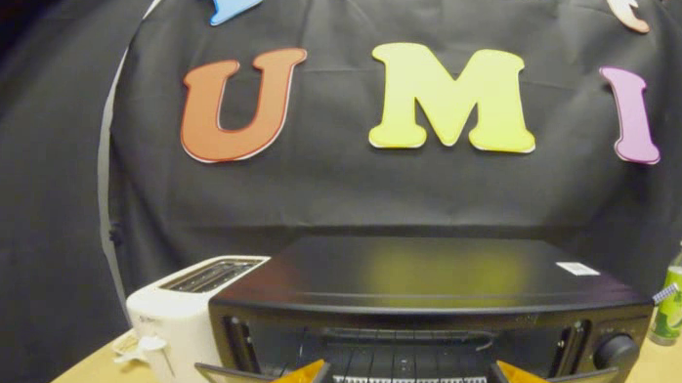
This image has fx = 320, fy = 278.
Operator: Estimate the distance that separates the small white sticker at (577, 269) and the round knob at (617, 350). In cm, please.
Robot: 10.8
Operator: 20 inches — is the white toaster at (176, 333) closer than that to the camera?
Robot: Yes.
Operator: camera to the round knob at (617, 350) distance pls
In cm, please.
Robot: 11.8
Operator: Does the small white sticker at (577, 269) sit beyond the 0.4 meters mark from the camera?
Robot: No.
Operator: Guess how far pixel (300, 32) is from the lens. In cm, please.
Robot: 67.2
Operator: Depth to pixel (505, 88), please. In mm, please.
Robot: 592
